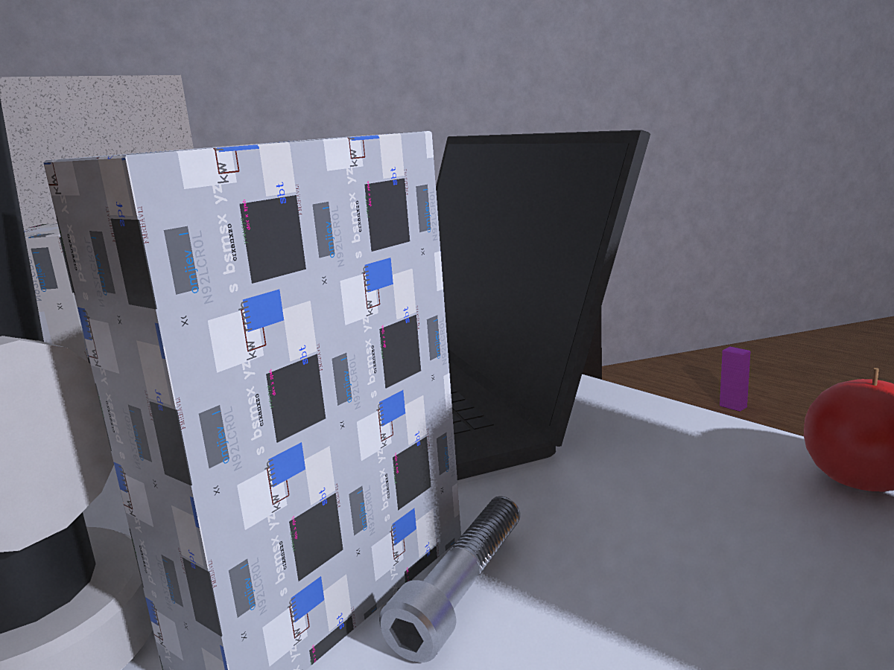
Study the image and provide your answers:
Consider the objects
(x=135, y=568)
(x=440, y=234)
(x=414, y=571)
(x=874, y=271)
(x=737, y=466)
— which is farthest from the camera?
(x=874, y=271)

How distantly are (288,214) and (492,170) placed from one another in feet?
1.315

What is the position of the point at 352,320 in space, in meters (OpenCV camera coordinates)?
(-0.042, -0.006, 0.303)

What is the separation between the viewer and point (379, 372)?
32.2 centimetres

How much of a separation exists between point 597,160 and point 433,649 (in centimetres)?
33.8

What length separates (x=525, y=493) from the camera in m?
0.440

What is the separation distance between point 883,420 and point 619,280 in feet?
8.927

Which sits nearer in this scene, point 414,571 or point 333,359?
point 333,359

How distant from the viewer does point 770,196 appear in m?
3.142

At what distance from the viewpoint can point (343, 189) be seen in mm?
290

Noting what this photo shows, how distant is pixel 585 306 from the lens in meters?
0.469

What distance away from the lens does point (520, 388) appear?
1.744ft

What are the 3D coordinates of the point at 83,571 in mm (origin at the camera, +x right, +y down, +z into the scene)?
(-170, 110, 320)

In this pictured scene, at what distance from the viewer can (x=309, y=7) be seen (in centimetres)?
241.2

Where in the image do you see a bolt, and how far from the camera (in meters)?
(436,597), 0.306 meters

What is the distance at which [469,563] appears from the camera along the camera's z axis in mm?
339

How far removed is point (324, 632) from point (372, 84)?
2.475 metres

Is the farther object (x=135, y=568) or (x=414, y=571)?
(x=414, y=571)
